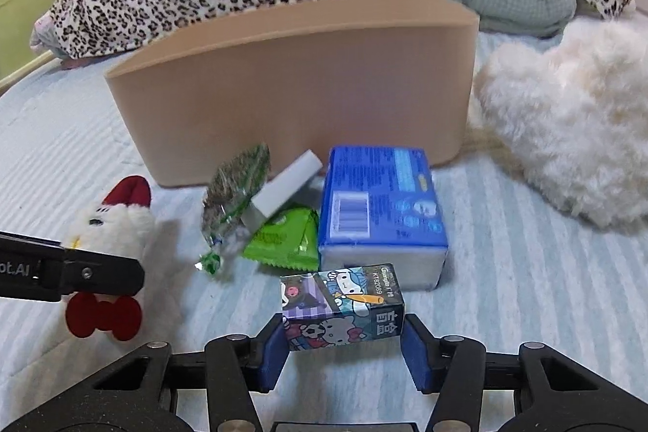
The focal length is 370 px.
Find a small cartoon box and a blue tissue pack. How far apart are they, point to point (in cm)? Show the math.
Small cartoon box: pixel (343, 306), depth ≈ 13.0 cm
Blue tissue pack: pixel (382, 208), depth ≈ 19.9 cm
Difference in the image plane ≈ 4.6 cm
Depth difference = 19.9 - 13.0 = 6.9 cm
Total distance = sqrt(difference in the image plane^2 + depth difference^2) = sqrt(4.6^2 + 6.9^2) = 8.3 cm
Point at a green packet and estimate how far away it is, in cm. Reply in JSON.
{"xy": [285, 243], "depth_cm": 21.4}
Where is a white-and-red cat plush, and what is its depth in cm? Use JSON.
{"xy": [114, 223], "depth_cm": 16.6}
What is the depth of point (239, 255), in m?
0.229
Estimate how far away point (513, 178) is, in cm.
26.4
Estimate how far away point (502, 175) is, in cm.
26.7
